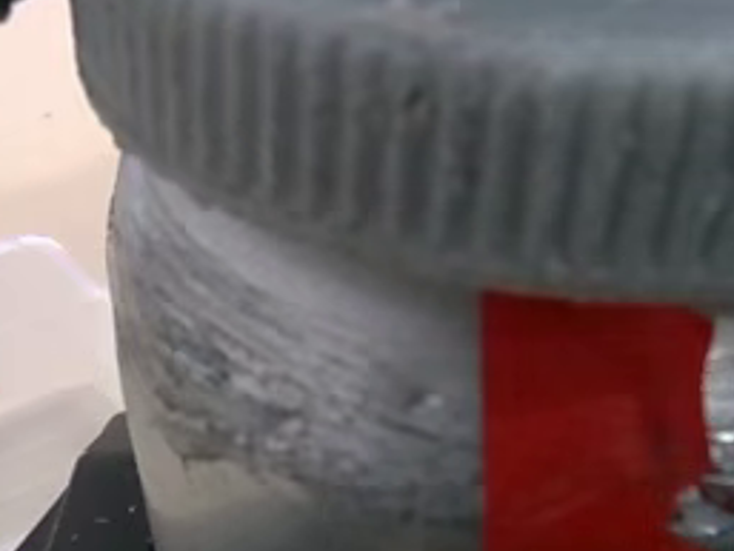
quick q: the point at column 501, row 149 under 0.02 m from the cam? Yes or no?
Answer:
no
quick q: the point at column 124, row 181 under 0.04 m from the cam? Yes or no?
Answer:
no
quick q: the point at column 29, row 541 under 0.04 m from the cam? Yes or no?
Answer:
no
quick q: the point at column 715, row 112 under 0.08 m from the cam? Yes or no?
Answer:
yes
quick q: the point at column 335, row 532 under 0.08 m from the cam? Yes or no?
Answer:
yes
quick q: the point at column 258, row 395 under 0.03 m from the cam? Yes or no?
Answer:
no
